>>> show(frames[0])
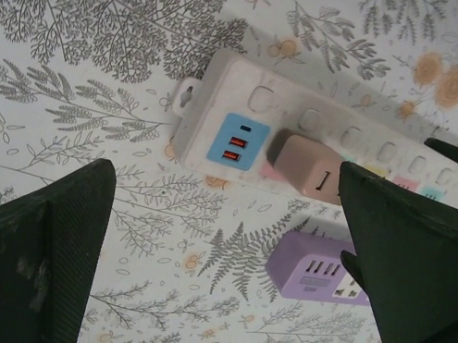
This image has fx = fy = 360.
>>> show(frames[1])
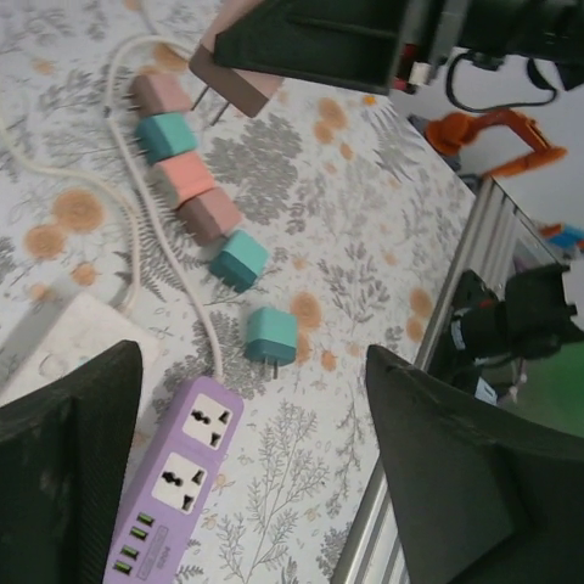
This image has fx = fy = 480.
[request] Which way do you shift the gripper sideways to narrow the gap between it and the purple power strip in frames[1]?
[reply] left
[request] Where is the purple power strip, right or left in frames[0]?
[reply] right
